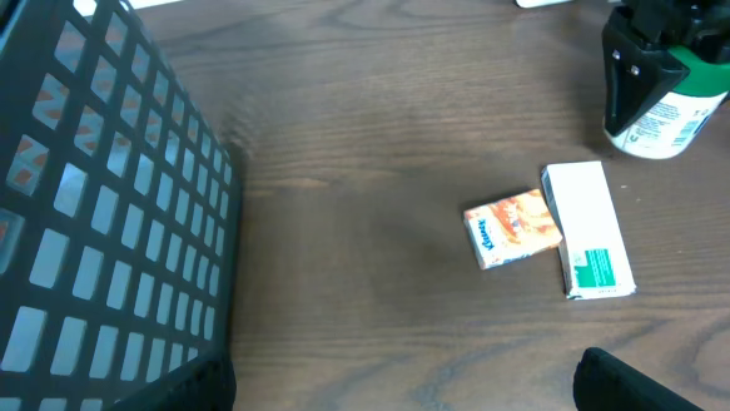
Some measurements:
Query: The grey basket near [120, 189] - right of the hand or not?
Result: No
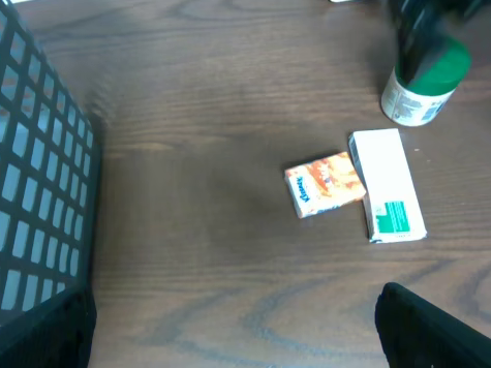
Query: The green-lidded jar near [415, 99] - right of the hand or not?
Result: Yes
